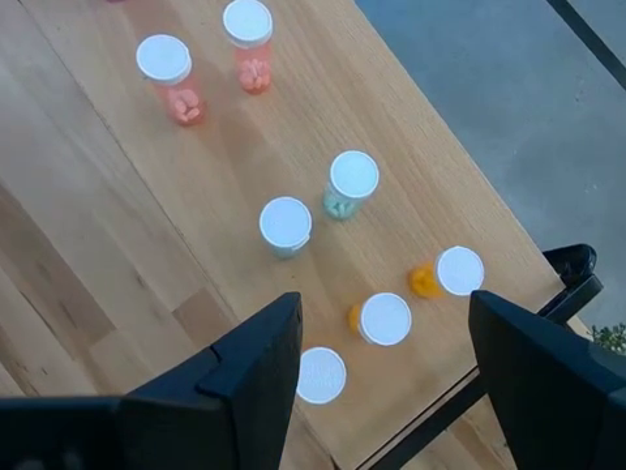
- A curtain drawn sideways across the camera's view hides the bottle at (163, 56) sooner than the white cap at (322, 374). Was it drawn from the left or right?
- left
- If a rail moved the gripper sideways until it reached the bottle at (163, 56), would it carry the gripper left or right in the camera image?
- left
